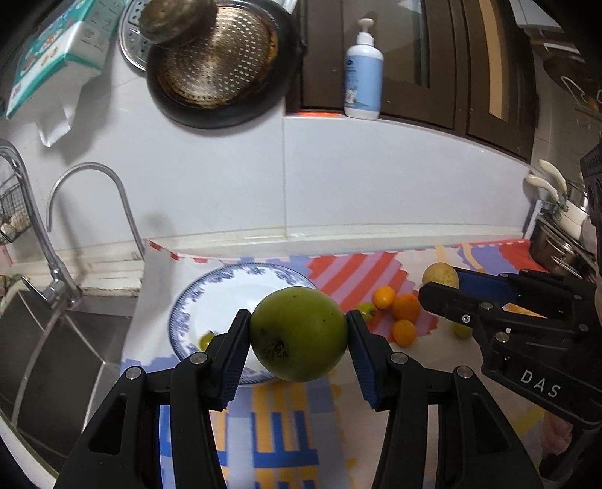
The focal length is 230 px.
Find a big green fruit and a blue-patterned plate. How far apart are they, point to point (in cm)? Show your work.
Big green fruit: at (297, 326), depth: about 9.8 cm
Blue-patterned plate: at (210, 302), depth: about 32.9 cm
Gap in the image plane: about 14.0 cm
Depth gap = 32.9 - 9.8 = 23.1 cm
Distance = sqrt(gap in the image plane^2 + depth gap^2) = sqrt(14.0^2 + 23.1^2) = 27.0 cm
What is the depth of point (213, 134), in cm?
29.8
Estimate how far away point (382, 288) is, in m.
0.321
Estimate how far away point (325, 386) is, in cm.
22.7
